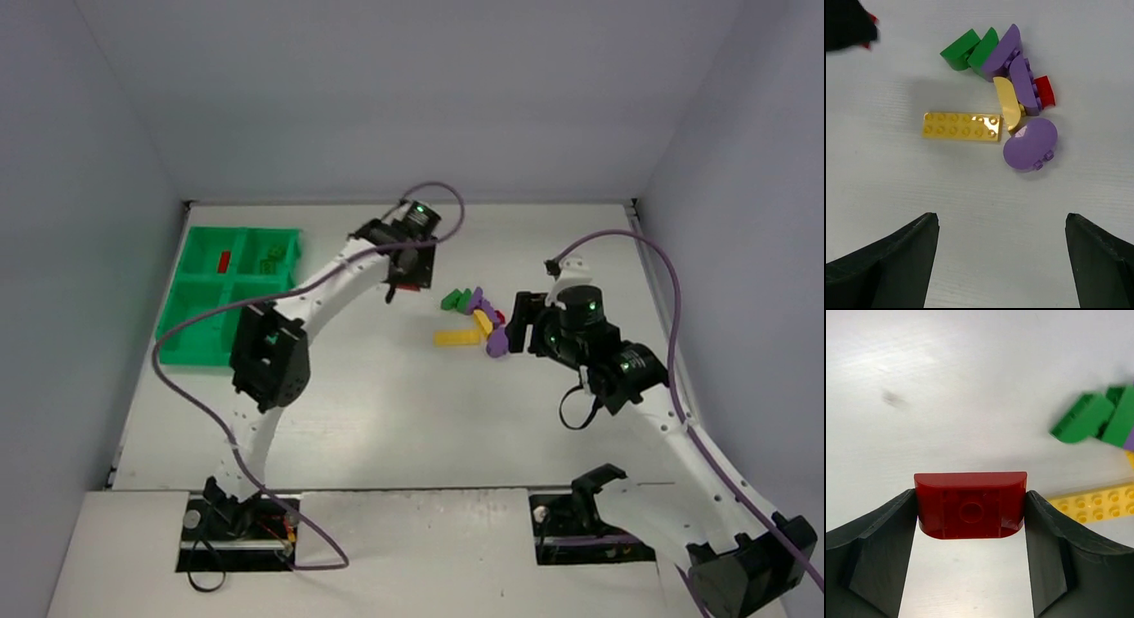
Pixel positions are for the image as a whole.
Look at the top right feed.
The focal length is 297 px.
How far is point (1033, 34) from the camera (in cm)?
35.0
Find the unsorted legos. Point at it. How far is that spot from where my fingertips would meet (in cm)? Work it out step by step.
Where the fingertips would meet: at (1000, 220), depth ≈ 14.9 cm
Unsorted legos: at (1003, 112), depth ≈ 31.7 cm
Ahead = object depth - fingertip depth = 31.7 - 14.9 = 16.8 cm
Right of the fingertips ≈ 0.3 cm
Down from the fingertips ≈ -9.1 cm
Total distance = √(ahead² + right² + down²) = √(16.8² + 0.3² + (-9.1)²) = 19.1 cm
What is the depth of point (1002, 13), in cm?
36.1
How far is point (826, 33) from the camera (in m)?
0.21
